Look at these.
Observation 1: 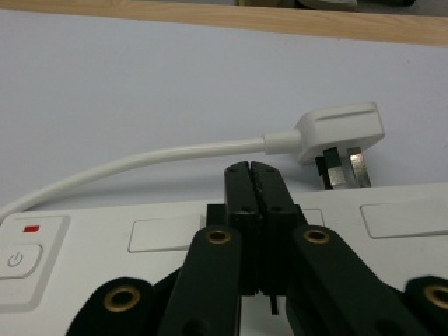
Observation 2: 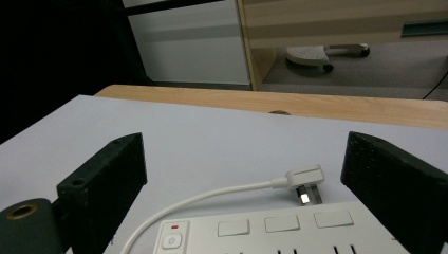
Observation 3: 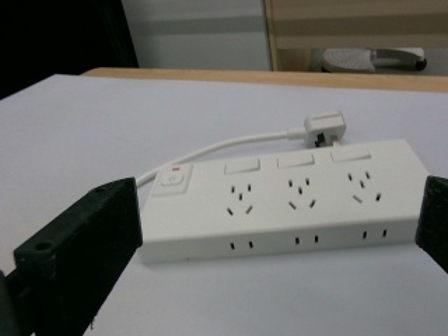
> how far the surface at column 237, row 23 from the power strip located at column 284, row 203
1430 mm.
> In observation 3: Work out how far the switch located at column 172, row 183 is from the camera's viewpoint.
253 mm.
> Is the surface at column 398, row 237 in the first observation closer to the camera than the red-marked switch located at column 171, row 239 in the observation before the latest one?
Yes.
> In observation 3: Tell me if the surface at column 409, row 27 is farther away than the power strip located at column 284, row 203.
Yes.
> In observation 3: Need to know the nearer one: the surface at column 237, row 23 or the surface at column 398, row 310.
The surface at column 398, row 310.
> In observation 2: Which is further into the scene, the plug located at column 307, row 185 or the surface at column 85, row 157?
The surface at column 85, row 157.
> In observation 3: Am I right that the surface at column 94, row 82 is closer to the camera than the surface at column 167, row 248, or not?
No.
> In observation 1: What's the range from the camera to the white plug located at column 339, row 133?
132 mm.
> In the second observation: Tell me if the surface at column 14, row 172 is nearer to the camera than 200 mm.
No.
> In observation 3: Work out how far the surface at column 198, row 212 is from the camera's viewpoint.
222 mm.
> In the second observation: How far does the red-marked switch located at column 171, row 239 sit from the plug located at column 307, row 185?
144 mm.
